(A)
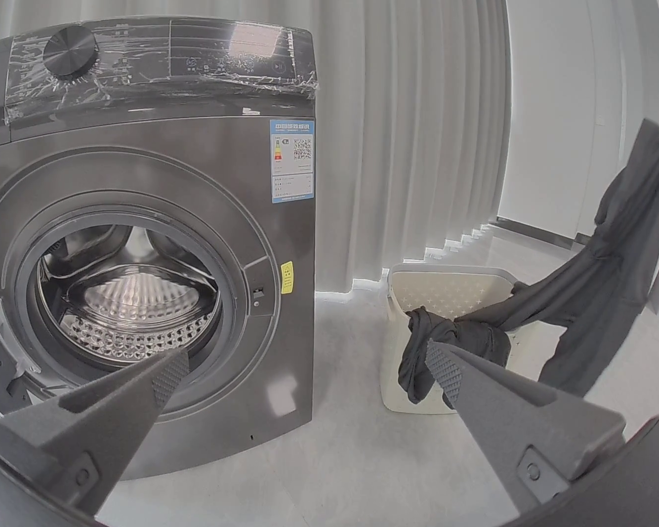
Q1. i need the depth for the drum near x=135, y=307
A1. 50.9 cm

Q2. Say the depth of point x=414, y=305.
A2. 78.3 cm

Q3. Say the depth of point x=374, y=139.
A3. 96.1 cm

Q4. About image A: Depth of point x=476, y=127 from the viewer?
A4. 138.3 cm

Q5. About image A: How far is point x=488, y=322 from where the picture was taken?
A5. 53.0 cm

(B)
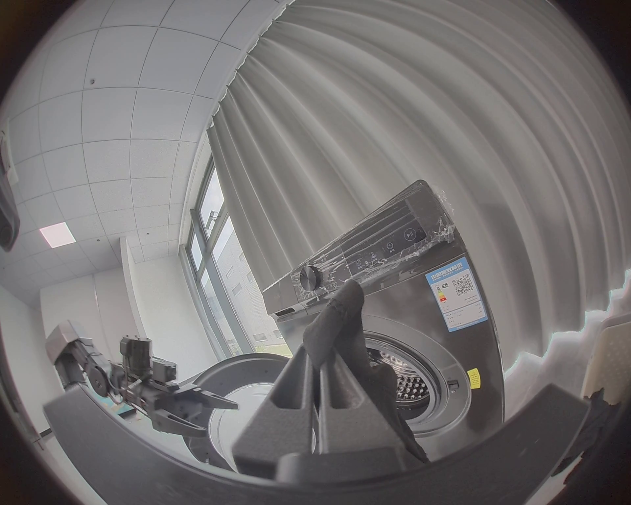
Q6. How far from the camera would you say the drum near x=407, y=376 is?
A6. 47.8 cm

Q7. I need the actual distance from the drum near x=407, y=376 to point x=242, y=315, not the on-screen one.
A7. 236.2 cm

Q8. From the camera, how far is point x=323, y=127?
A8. 72.9 cm

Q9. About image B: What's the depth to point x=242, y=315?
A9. 231.1 cm

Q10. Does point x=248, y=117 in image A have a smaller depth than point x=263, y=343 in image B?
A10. Yes

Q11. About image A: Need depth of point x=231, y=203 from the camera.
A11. 30.0 cm

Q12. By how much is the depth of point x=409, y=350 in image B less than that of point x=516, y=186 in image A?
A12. 164.8 cm

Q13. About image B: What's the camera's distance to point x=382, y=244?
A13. 26.9 cm

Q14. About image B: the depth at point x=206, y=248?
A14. 256.2 cm

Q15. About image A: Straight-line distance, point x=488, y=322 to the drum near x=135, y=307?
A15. 80.3 cm

